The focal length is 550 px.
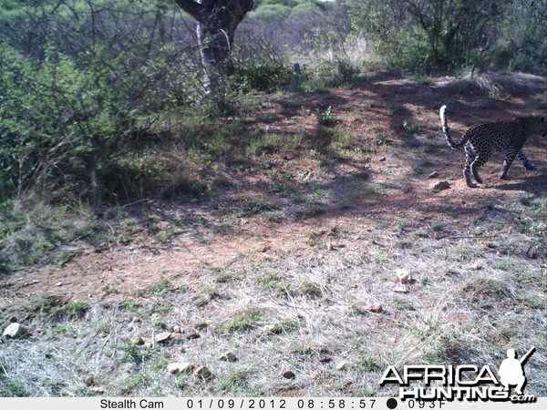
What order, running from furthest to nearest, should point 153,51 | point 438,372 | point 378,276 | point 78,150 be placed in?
point 153,51
point 78,150
point 378,276
point 438,372

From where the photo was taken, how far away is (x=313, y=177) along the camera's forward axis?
26.5ft

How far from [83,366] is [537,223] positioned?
487 centimetres

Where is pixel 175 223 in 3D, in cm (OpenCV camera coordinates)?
(-116, 22, 653)

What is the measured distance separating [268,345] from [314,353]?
1.17 feet

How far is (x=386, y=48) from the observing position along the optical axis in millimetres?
13914

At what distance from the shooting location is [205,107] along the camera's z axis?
9.95m

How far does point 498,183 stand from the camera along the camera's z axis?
297 inches

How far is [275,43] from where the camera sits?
16547 mm

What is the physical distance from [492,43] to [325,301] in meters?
11.0

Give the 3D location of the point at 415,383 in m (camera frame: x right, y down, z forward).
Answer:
(1.00, 1.25, 3.87)

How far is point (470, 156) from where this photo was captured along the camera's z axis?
25.1 feet

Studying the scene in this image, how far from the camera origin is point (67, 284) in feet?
17.2

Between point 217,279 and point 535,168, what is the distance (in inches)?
209

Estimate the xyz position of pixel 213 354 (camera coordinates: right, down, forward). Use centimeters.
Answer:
(-45, 114, 418)

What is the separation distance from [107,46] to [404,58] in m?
8.21

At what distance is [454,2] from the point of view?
41.7ft

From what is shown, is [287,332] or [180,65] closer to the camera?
[287,332]

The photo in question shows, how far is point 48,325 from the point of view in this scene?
15.2 feet

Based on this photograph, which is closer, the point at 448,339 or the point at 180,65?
the point at 448,339

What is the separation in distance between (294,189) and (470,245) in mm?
2679

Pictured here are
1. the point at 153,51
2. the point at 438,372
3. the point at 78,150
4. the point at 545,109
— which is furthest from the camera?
the point at 545,109

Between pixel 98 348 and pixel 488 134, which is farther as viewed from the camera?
pixel 488 134
